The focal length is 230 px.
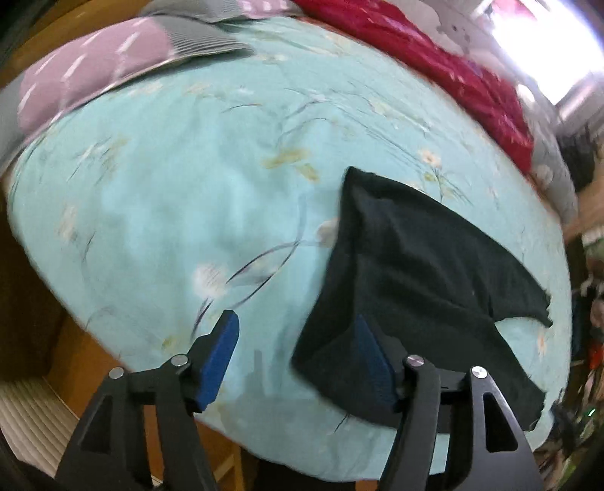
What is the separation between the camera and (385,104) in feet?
1.295

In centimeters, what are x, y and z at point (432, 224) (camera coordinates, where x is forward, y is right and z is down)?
(28.3, 18.6, -3.9)

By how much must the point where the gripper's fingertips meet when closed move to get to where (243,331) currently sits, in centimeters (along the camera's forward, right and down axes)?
(6.0, -4.7, 3.4)

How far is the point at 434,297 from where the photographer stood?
23.7 centimetres

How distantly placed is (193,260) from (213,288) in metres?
0.032

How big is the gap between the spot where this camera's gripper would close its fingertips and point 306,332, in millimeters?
81

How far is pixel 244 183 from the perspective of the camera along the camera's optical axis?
238 mm

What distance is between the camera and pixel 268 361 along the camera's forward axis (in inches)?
7.43

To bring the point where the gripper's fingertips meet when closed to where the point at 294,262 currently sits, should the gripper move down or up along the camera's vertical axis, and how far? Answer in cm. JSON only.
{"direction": "up", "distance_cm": 2.6}

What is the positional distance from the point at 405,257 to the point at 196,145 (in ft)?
0.908

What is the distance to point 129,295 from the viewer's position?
17.1 centimetres

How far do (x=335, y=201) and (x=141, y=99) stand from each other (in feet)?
1.114

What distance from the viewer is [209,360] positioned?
0.075 m

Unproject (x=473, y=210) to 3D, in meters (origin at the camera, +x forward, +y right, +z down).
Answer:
(0.350, 0.336, -0.081)

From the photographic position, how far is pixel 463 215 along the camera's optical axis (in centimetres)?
33.3

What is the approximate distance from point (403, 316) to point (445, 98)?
800mm

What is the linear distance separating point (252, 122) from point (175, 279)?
0.222 m

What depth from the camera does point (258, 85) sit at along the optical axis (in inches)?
12.33

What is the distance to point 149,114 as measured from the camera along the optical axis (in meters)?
0.237

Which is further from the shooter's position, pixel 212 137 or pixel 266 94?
pixel 266 94

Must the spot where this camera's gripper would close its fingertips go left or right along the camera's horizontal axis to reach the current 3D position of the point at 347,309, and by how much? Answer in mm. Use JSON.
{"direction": "right", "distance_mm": 47}

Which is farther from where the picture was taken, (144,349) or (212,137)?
(212,137)

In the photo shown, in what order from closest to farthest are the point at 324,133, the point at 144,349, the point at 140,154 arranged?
the point at 144,349
the point at 140,154
the point at 324,133

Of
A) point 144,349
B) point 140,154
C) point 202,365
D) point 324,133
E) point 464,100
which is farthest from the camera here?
point 464,100

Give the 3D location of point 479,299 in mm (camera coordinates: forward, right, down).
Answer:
(257, 263, 68)

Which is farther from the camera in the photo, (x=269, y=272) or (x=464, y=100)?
(x=464, y=100)

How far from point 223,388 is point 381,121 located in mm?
461
